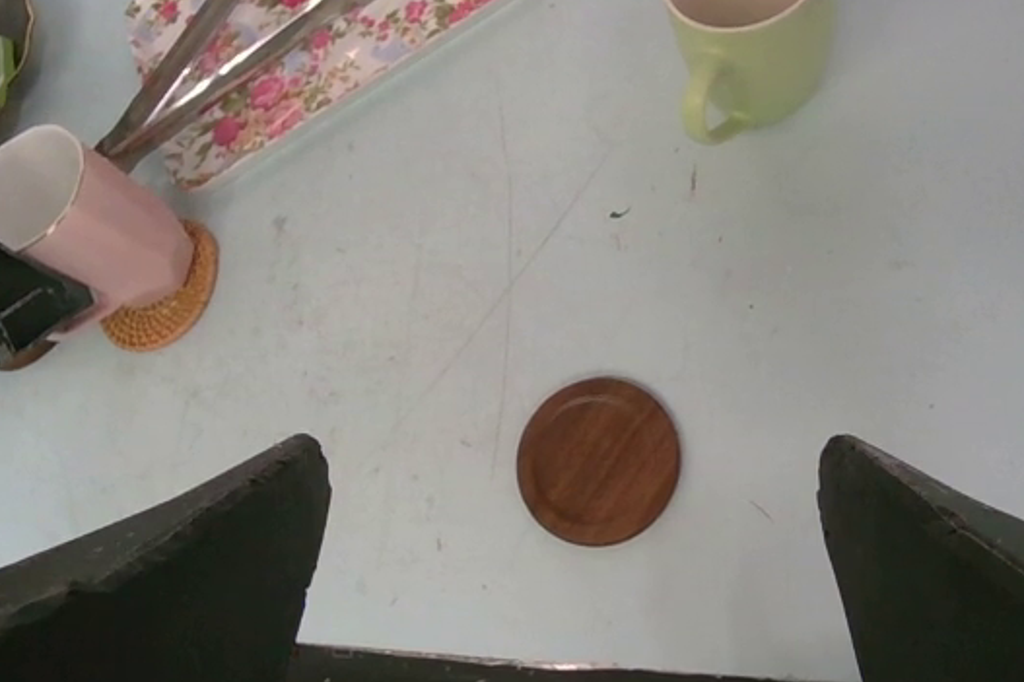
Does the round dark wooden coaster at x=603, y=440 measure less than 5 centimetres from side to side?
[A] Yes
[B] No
B
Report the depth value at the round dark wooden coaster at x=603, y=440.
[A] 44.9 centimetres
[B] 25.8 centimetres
A
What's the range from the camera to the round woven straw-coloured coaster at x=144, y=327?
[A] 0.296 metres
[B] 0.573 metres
B
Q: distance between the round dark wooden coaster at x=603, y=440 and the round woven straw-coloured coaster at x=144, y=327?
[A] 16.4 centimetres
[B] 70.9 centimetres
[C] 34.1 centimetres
C
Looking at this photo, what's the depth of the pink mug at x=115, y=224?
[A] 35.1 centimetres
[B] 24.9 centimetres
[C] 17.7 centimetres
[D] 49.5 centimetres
D
